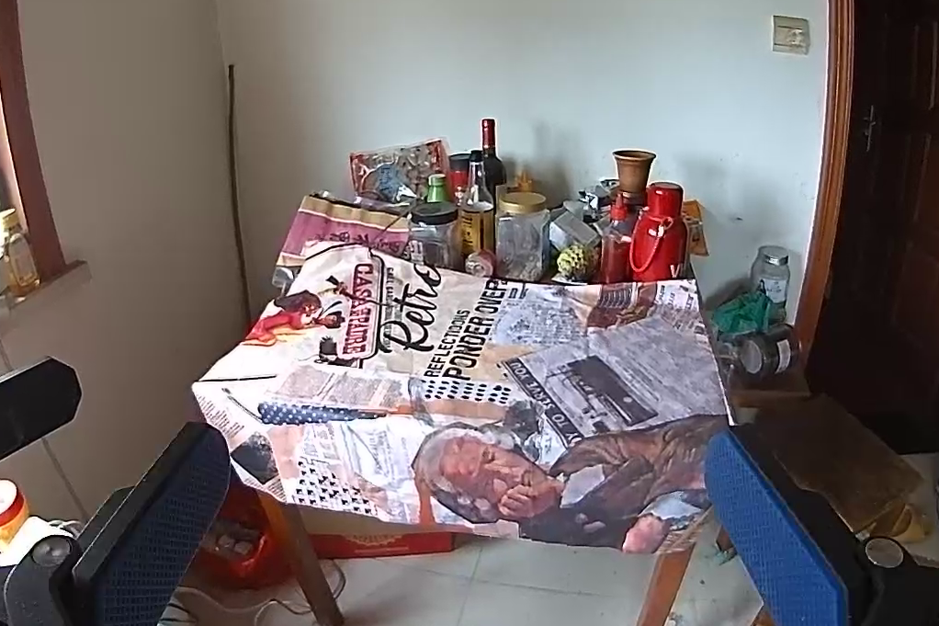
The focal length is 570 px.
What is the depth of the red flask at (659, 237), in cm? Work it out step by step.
Physical span: about 17.3 cm
Edge pixels: (659, 183), (659, 280)
Apparent span = 280 - 183 = 97 px
Distance from the camera = focal length * physical span / apparent span = 570 * 17.3 / 97 = 101.7 cm
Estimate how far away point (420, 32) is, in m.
1.254
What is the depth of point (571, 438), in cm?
66.0
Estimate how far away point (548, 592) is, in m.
1.188
